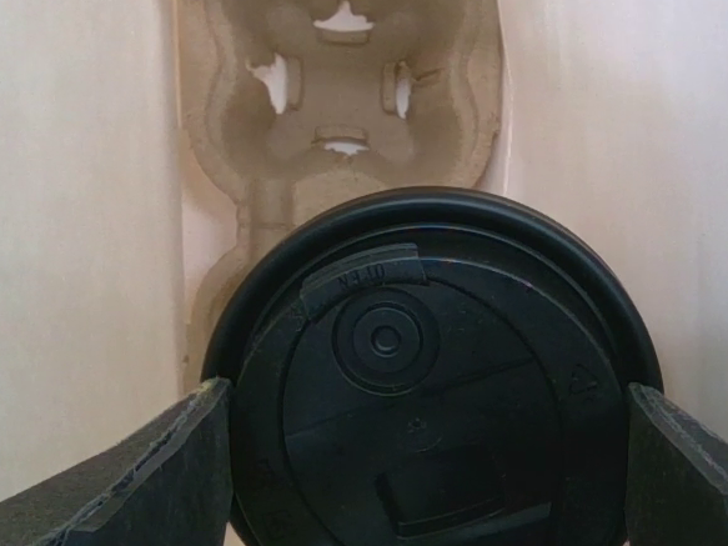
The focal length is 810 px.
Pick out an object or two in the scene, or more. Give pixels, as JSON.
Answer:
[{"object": "grey-brown pulp tray", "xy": [452, 76]}]

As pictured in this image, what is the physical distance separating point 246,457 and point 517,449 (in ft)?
0.15

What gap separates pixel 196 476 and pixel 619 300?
0.08 meters

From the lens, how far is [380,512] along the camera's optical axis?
0.458ft

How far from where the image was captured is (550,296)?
132 millimetres

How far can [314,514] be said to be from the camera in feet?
0.46

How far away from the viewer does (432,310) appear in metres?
0.13

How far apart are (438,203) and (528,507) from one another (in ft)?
0.18

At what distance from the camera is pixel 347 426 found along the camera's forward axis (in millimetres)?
139

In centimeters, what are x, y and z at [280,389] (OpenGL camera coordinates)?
(-1.4, -2.0, -13.9)

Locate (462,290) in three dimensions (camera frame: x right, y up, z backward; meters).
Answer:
(0.016, -0.003, -0.134)

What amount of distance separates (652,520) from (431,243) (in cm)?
5.7

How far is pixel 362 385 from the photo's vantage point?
0.452ft

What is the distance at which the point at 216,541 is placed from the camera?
13.1 cm

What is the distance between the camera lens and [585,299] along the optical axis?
138 millimetres
